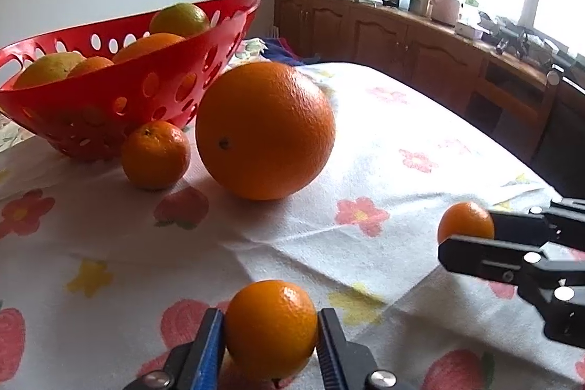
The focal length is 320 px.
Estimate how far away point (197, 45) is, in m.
0.16
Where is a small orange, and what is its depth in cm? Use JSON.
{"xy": [272, 328], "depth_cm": 10.3}
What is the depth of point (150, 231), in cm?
17.7
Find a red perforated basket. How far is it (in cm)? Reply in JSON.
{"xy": [92, 118], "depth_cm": 16.4}
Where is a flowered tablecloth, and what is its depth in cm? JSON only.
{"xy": [76, 255], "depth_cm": 16.2}
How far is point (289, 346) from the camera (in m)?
0.10
